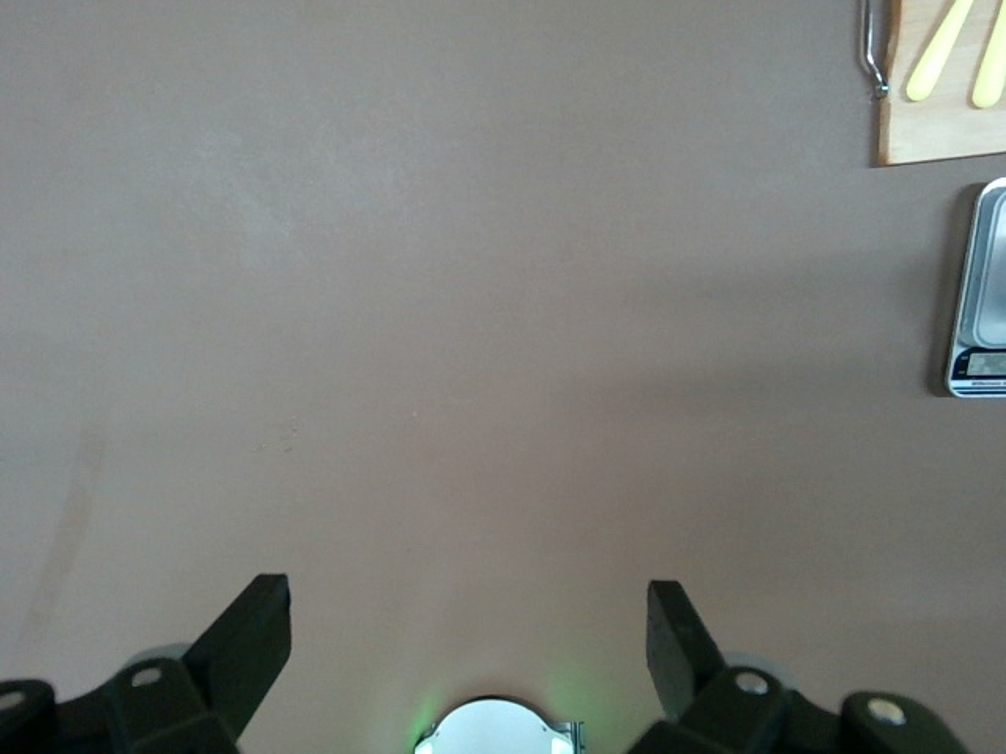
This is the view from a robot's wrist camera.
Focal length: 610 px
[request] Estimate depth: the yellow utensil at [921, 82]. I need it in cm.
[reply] 51.7 centimeters.
